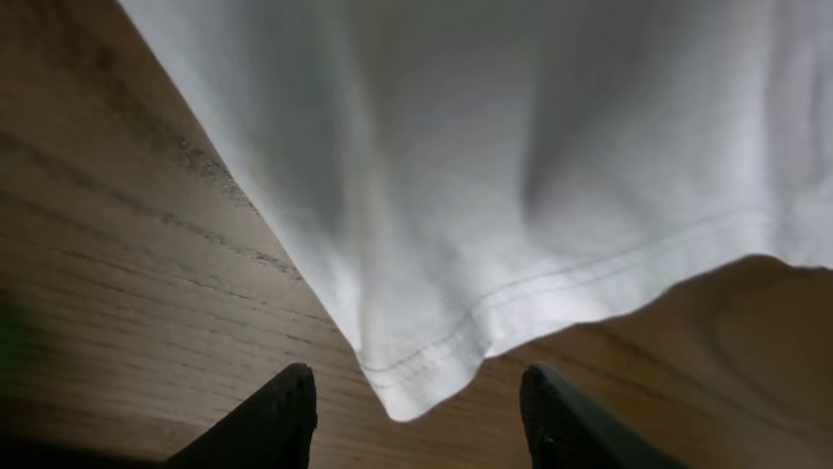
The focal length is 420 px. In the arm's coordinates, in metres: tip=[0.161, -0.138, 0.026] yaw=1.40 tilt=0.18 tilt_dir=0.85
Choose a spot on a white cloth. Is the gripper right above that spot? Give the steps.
White cloth: at (508, 160)
Going straight down, the gripper lands at: (397, 287)
Error right in the image ≈ 0.030 m
Error up in the image ≈ 0.037 m
Image right, in the arm's axes = (cos(yaw), sin(yaw)) = (cos(1.40), sin(1.40)) = (0.170, 0.985)
Image up, in the arm's axes = (-sin(yaw), cos(yaw)) = (-0.985, 0.170)
Move = error right × image right + error up × image up = 0.030 × (0.170, 0.985) + 0.037 × (-0.985, 0.170) = (-0.031, 0.036) m
Goal = tip + move = (0.161, -0.138) + (-0.031, 0.036) = (0.130, -0.102) m
Distance to move = √((-0.031)² + 0.036²) = 0.048 m
Lined up (within 0.02 m)? 0.048 ≥ 0.02, so no
